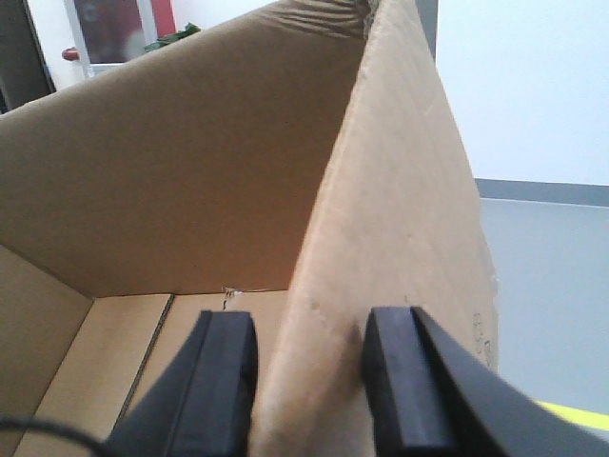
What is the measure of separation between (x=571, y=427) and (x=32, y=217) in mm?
380

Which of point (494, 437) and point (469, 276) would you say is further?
point (469, 276)

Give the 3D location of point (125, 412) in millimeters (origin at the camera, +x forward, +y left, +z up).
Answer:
(370, 140, -158)

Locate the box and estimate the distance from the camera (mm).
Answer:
(191, 171), 288 mm

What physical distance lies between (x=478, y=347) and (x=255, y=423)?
0.164 meters

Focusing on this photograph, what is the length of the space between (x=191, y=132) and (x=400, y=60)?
0.425 feet

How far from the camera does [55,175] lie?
1.027 feet

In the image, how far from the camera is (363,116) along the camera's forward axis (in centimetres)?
13.5

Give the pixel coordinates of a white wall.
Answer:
[533, 86]

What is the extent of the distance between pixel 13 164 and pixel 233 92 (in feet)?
0.583

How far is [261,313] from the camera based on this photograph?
39.6 centimetres

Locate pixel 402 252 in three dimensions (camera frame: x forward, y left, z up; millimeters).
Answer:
(145, -32, -12)

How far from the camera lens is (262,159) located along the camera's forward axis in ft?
0.884

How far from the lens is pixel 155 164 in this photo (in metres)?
0.292

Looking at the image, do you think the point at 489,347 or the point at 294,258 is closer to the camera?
the point at 489,347

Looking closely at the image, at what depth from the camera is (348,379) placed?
0.106 metres

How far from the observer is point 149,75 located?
230mm

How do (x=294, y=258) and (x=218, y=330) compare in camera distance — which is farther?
(x=294, y=258)

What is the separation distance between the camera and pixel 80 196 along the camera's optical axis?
1.074 feet
